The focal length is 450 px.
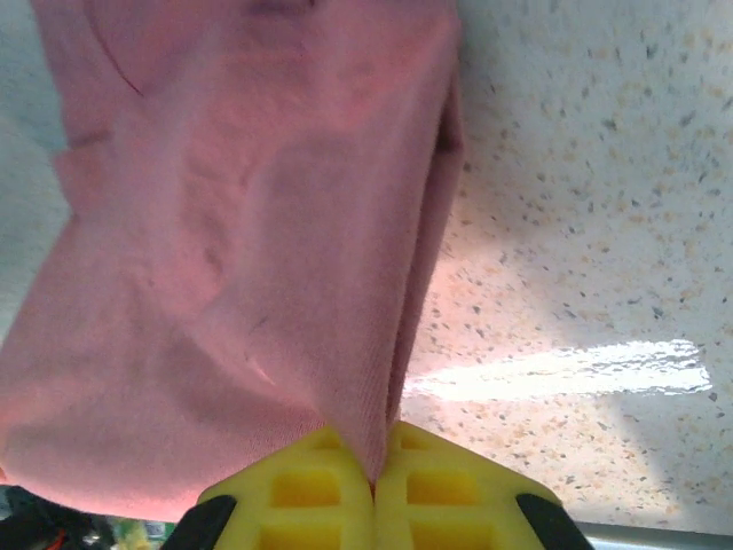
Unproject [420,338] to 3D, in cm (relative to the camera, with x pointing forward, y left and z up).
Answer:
(20.2, -2.4, -2.6)

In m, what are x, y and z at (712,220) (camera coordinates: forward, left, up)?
(0.139, -0.108, 0.018)

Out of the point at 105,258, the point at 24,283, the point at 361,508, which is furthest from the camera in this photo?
the point at 24,283

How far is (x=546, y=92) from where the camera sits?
15.4 centimetres

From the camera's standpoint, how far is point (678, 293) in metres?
0.147

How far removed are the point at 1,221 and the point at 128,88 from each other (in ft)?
0.745

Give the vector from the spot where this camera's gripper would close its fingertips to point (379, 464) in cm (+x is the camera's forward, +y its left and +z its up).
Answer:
(-2.2, 0.0, 0.5)

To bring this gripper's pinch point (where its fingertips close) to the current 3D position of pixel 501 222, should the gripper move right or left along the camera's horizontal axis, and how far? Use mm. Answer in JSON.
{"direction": "right", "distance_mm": 49}

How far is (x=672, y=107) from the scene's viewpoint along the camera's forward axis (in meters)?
0.137

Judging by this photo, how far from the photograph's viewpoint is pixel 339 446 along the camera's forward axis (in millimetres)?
79

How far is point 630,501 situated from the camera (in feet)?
0.561

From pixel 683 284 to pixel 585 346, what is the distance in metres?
0.038

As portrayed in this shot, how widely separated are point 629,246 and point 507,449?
0.098 m

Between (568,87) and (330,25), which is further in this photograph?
(330,25)

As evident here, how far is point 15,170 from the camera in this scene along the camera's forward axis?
35.0 cm

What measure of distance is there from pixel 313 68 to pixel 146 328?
0.153 meters

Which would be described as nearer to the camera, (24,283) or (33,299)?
(33,299)

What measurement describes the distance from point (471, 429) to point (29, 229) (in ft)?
1.236

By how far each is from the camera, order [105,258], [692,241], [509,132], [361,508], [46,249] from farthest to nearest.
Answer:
[46,249], [105,258], [509,132], [692,241], [361,508]

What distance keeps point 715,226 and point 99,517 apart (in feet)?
1.657

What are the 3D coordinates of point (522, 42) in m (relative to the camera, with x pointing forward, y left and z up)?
(0.154, -0.054, 0.082)

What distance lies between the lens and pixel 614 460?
0.170 meters

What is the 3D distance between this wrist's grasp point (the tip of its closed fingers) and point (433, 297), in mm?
108

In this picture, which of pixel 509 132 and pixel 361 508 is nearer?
pixel 361 508

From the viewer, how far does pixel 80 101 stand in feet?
0.910

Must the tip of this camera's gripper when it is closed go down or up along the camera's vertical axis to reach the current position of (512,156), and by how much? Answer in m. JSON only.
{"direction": "up", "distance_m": 0.080}

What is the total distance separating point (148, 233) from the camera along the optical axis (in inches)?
9.48
